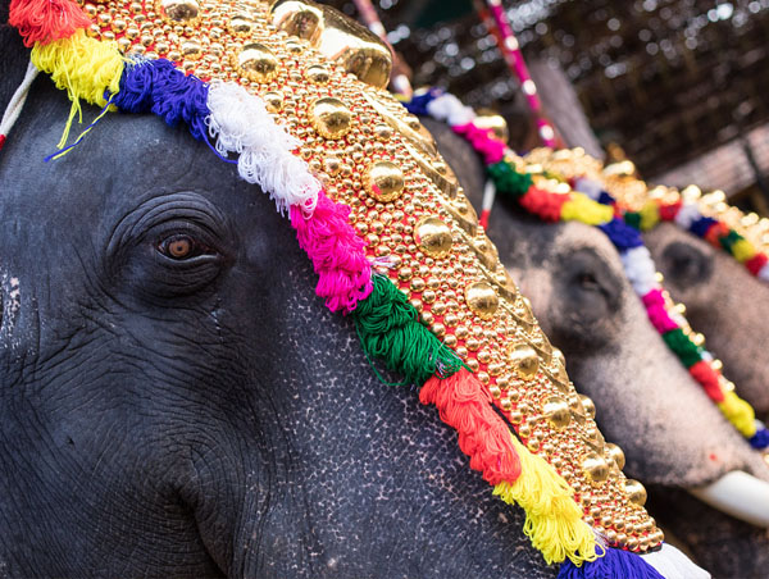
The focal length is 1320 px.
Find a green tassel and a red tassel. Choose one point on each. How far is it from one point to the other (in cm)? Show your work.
Green tassel: at (401, 336), depth ≈ 132.6 cm
Red tassel: at (474, 424), depth ≈ 129.2 cm
Difference in the image plane ≈ 11.1 cm
Depth difference = 132.6 − 129.2 = 3.4 cm
Straight-line distance = √(difference in the image plane² + depth difference²) = √(11.1² + 3.4²) = 11.6 cm
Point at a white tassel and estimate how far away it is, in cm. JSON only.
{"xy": [260, 146], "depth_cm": 135.0}
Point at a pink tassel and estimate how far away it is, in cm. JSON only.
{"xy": [333, 254], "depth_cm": 133.3}
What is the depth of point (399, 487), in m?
1.317
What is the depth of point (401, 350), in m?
1.323
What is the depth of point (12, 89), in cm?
144.1
